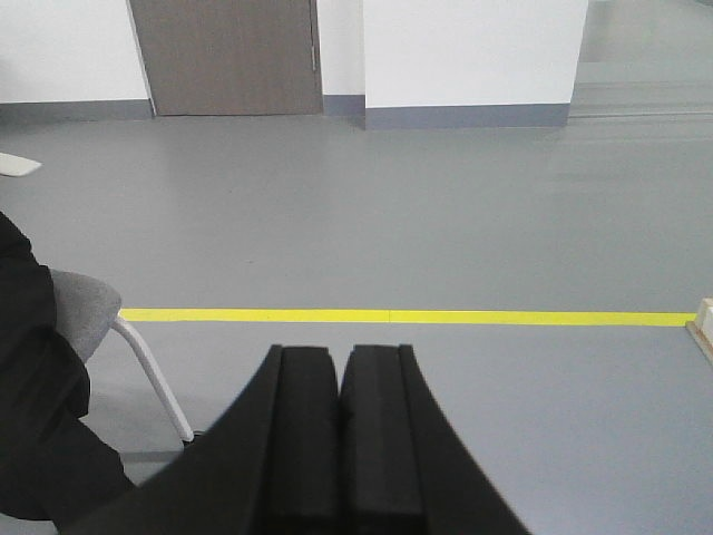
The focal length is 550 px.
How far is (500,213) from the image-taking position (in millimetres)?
1947

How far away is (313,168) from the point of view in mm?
2343

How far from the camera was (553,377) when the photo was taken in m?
1.287

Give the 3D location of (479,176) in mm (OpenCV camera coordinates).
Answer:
(541, -269, 2201)

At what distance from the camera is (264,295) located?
1608mm

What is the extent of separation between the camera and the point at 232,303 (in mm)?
1584

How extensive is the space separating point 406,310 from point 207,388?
56.0cm

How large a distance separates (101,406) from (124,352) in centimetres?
17.6

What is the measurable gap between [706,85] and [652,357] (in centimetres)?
190.4

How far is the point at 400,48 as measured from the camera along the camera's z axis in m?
2.496

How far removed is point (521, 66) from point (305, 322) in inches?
66.41

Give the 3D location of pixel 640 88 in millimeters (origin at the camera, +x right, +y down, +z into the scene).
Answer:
(1406, -739, 2635)

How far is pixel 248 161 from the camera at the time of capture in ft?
8.032

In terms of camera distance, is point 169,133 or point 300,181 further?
point 169,133

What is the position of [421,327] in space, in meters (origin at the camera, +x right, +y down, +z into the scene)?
(0.205, 0.220, 1.457)

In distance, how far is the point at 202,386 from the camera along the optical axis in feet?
4.323

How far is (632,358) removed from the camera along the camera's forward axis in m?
1.328

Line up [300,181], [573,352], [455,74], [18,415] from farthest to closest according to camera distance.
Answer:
[455,74], [300,181], [573,352], [18,415]

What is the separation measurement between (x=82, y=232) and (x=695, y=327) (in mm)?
1922

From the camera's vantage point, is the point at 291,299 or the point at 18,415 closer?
the point at 18,415

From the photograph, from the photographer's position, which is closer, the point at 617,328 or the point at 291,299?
the point at 617,328

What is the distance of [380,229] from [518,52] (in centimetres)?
117.9

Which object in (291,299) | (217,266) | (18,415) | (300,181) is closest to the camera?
(18,415)
